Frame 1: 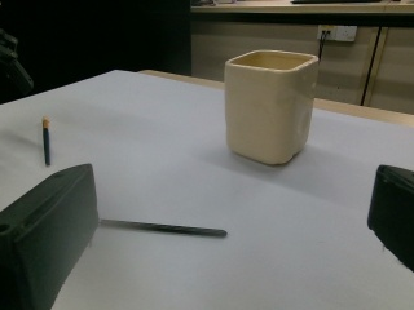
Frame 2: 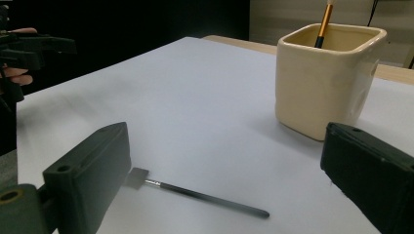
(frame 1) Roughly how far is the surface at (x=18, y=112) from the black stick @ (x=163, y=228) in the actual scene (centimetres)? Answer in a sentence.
Taking depth into account, the surface at (x=18, y=112) and the black stick @ (x=163, y=228) are 42.6 cm apart.
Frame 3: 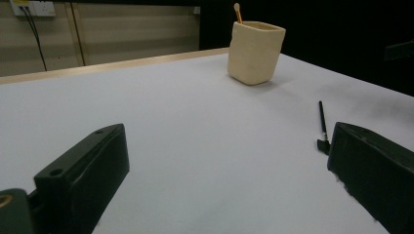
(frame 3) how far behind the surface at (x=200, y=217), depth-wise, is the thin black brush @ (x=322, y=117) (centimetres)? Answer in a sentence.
The camera's distance to the thin black brush @ (x=322, y=117) is greater than its distance to the surface at (x=200, y=217) by 16.4 cm.
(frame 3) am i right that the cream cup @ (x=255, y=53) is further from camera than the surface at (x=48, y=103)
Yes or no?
yes
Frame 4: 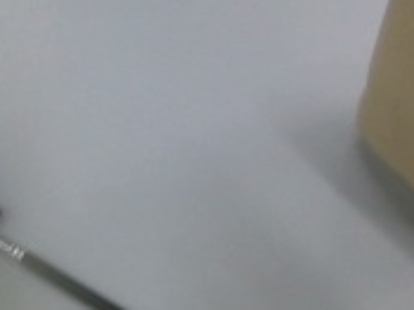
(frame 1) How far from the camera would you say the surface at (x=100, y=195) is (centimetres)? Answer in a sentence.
Measured from the camera, the surface at (x=100, y=195) is 29.0 cm away.
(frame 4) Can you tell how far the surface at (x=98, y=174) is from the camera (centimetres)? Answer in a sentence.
The range from the camera to the surface at (x=98, y=174) is 25.3 cm.
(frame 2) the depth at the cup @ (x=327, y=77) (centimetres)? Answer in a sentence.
Along the camera's viewing axis, the cup @ (x=327, y=77) is 19.6 cm out.
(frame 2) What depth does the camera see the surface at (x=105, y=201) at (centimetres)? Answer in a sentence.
The camera sees the surface at (x=105, y=201) at a depth of 7.1 cm.
